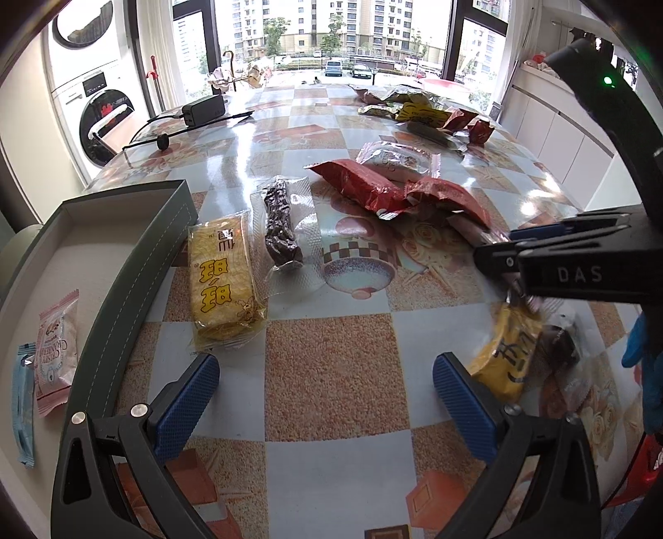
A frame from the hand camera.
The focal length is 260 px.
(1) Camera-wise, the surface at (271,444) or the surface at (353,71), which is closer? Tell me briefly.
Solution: The nearer one is the surface at (271,444).
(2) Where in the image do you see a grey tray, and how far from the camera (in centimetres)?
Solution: (137,265), 11.8 cm
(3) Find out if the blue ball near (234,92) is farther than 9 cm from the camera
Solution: I don't see the blue ball anywhere in the frame.
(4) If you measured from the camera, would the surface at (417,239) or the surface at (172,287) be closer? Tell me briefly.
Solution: The surface at (172,287), by the look of it.
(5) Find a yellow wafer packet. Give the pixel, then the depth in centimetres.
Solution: (221,282), 12.7 cm
